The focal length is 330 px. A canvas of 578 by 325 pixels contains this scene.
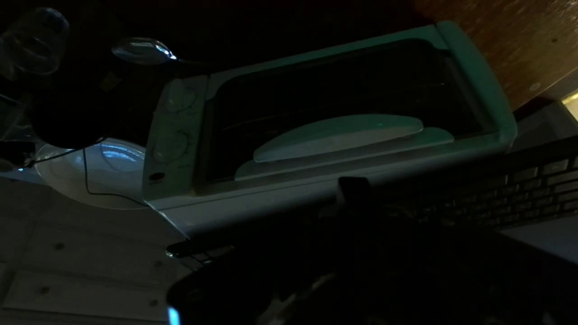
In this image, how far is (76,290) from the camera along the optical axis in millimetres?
1385

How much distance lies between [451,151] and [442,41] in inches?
5.72

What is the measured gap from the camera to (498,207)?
0.341 meters

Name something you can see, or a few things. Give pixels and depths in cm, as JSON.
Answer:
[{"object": "dark door panel", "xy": [333, 97], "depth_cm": 36.5}, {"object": "curved pale handle", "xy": [338, 137], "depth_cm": 27.0}]

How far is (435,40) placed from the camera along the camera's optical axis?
368mm

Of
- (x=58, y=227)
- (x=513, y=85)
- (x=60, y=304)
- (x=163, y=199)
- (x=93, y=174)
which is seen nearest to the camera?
(x=163, y=199)

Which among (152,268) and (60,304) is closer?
(60,304)

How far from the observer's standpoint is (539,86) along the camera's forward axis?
513mm

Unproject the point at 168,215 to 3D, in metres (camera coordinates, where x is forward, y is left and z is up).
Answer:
(0.346, 0.128, -0.054)

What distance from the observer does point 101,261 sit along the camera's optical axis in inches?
59.81

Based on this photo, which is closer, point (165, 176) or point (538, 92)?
point (165, 176)

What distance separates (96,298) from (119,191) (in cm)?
110.6

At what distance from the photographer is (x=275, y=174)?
30.9cm

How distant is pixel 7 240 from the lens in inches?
52.13

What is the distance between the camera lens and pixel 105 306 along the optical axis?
142.8 cm

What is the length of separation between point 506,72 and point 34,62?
1.978ft

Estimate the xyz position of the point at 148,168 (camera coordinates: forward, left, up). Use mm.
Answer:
(343, 147, -4)

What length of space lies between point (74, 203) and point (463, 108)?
1.745 meters
